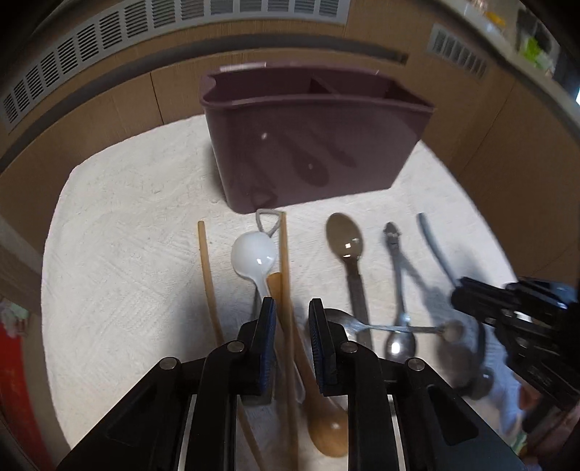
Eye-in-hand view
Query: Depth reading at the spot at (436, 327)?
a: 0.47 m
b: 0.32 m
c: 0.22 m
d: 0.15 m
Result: d
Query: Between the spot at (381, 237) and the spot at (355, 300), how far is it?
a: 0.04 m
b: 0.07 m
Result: b
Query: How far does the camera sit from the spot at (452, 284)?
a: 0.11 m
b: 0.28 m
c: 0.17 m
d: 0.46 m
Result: c
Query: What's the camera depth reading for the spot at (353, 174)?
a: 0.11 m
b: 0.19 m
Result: b
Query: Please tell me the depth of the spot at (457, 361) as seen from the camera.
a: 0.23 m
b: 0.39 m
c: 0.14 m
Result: c
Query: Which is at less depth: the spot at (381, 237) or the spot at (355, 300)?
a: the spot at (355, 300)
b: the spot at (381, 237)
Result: a
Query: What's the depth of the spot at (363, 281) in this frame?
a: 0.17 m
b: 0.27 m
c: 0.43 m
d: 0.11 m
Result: a
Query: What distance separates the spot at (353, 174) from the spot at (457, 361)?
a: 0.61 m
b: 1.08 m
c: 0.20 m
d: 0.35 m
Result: c
